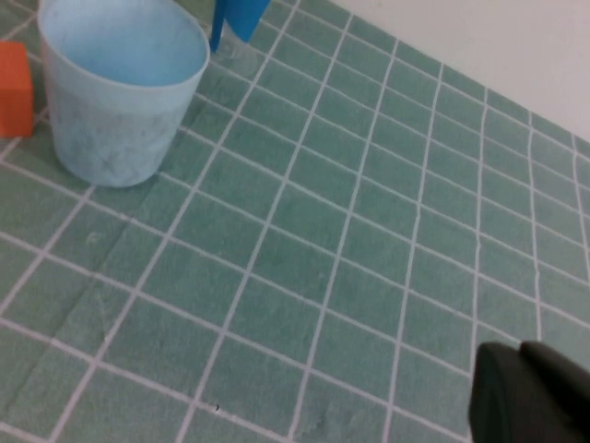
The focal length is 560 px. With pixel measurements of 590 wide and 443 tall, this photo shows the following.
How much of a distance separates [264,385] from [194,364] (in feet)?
0.121

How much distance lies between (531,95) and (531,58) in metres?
0.040

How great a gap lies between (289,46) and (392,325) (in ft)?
0.846

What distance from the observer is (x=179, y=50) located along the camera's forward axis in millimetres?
303

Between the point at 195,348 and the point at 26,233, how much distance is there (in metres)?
0.103

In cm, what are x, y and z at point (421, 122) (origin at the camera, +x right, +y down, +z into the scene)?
(11.4, -9.1, 47.7)

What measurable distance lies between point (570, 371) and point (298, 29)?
442 millimetres

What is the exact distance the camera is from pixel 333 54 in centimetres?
48.7

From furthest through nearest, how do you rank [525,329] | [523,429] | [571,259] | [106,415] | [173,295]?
1. [571,259]
2. [525,329]
3. [173,295]
4. [106,415]
5. [523,429]

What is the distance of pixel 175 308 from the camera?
28.7 centimetres

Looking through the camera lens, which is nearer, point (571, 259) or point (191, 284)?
point (191, 284)

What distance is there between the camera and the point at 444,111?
0.501 m

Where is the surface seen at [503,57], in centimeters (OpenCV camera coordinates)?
(20.4, -16.1, 53.0)

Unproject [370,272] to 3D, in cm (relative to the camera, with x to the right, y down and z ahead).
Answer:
(5.2, 2.8, 35.2)

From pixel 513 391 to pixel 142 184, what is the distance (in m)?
0.271

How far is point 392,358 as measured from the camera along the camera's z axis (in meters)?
0.320

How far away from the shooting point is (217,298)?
11.81 inches

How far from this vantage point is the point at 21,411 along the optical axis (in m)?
0.234

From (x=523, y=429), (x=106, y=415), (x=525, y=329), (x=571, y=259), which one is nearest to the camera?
(x=523, y=429)

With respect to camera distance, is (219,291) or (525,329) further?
(525,329)

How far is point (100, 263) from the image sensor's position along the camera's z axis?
28.6cm

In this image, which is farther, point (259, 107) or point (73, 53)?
point (259, 107)

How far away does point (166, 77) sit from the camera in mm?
314
